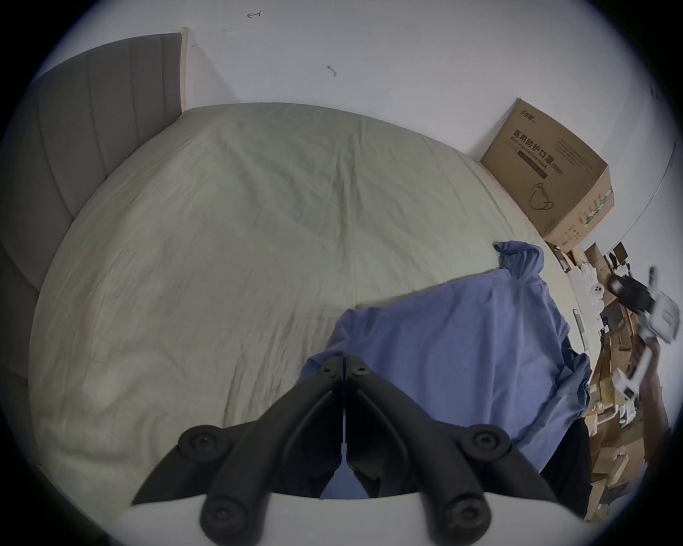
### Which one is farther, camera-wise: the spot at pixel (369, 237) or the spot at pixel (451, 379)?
the spot at pixel (369, 237)

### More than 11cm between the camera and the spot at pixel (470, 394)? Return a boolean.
true

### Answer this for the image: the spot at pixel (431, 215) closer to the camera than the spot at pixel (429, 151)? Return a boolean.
true

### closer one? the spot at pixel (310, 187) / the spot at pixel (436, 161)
the spot at pixel (310, 187)

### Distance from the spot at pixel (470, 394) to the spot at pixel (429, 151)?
about 74cm

